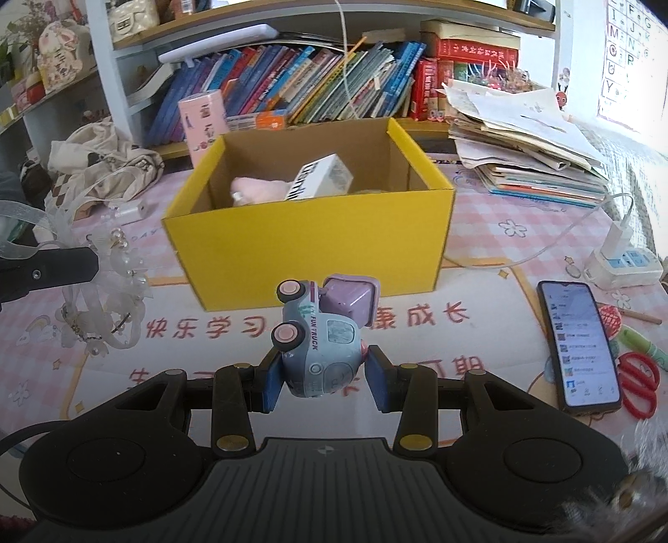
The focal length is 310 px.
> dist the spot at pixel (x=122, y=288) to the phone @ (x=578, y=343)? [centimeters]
38
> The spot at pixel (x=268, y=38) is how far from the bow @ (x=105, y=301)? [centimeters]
61
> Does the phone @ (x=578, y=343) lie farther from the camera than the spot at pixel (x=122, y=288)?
yes
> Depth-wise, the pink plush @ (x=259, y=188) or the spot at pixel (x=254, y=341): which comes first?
spot at pixel (x=254, y=341)
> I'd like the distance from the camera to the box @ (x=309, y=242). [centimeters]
25
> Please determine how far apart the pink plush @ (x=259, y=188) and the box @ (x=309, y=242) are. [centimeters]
12
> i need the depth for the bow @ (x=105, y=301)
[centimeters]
15
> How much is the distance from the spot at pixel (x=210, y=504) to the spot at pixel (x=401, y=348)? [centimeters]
25
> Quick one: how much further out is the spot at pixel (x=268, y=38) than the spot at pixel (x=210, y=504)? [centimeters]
45
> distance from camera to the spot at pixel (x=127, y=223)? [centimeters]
47
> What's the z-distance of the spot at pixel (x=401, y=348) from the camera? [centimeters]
27
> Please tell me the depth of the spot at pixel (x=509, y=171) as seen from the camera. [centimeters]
41
